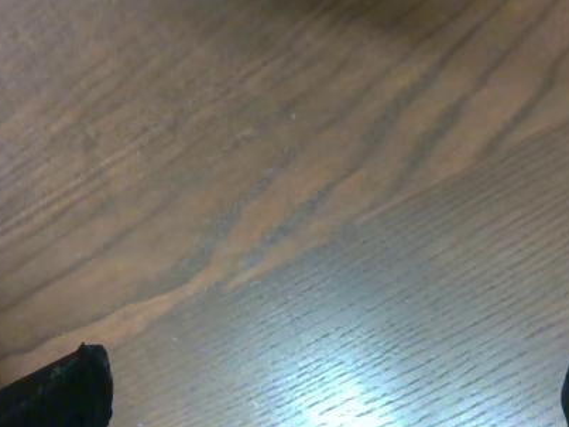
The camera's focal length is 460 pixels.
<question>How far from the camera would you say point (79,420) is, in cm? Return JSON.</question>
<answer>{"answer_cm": 9.0}</answer>
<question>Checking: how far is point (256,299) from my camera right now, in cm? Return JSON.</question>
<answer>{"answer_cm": 24.0}</answer>
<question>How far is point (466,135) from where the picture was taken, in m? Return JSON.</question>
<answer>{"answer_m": 0.207}</answer>
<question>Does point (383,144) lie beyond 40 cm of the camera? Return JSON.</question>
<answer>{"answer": false}</answer>
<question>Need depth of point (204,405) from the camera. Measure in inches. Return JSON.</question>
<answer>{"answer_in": 10.0}</answer>
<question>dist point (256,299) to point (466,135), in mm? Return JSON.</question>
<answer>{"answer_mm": 132}</answer>
